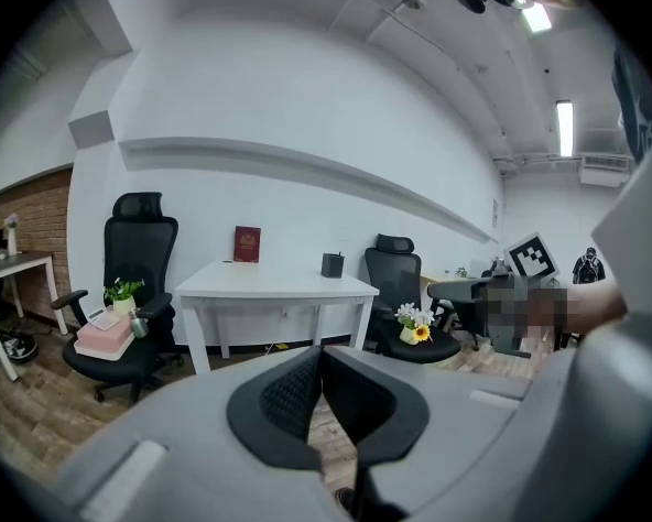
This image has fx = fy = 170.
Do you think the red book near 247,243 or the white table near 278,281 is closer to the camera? The white table
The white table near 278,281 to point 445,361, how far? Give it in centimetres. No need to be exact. 175 cm
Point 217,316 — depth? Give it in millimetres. 989 mm
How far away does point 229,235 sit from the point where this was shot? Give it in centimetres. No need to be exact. 97 cm
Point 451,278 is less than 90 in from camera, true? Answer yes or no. Yes
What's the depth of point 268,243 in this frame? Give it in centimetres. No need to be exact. 108 cm
